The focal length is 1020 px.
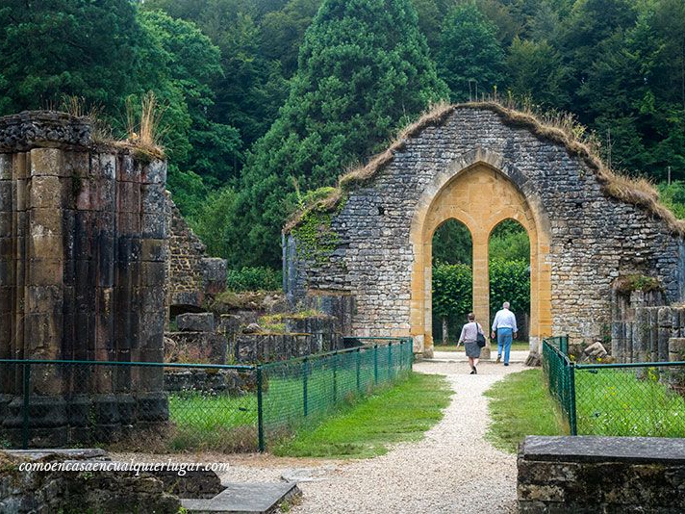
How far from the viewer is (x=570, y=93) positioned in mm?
50312

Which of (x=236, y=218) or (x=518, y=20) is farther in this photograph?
(x=518, y=20)

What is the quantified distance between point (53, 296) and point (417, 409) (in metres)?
5.68

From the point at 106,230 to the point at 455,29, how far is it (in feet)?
140

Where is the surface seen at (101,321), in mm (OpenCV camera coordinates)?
(-2680, 712, 11313)

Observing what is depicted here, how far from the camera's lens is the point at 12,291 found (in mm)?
11211

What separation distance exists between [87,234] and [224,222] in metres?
32.9

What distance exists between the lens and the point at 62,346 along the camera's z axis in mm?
11070

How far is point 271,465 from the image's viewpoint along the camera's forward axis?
977 centimetres

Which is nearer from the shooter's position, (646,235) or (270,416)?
(270,416)

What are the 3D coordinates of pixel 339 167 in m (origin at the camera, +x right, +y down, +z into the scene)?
(-0.14, -3.65, 41.31)

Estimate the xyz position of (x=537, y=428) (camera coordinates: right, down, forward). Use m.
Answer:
(2.17, 1.91, 11.33)

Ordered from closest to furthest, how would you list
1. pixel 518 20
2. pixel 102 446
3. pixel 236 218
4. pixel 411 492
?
1. pixel 411 492
2. pixel 102 446
3. pixel 236 218
4. pixel 518 20

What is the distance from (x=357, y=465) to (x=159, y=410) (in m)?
2.79

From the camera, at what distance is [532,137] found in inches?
1007

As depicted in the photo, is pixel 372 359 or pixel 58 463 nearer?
pixel 58 463

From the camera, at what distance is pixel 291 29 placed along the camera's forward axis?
178ft

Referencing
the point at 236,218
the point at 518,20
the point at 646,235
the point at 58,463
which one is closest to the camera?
the point at 58,463

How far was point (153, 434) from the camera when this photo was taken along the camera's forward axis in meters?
11.1

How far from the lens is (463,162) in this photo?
25703 millimetres

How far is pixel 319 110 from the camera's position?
4334 cm

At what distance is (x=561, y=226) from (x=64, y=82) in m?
15.5

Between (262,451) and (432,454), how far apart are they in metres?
1.75
